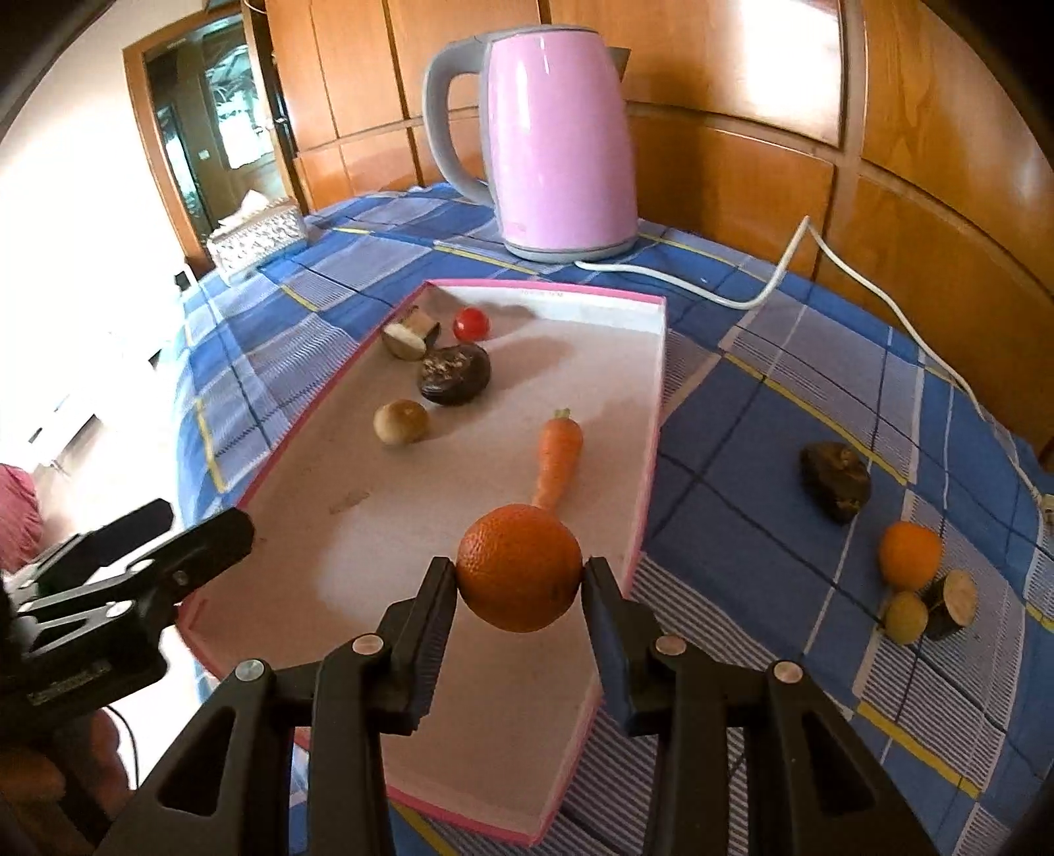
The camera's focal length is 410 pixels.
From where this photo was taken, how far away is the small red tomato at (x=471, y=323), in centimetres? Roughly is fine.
26 cm
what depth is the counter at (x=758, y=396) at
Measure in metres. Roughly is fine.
0.22 m
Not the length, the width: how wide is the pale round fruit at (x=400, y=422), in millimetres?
30 mm
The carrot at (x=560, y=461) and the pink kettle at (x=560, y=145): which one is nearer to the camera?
the carrot
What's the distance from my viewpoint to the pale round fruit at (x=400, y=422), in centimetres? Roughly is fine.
20 cm
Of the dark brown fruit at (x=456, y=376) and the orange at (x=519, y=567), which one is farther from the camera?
the dark brown fruit
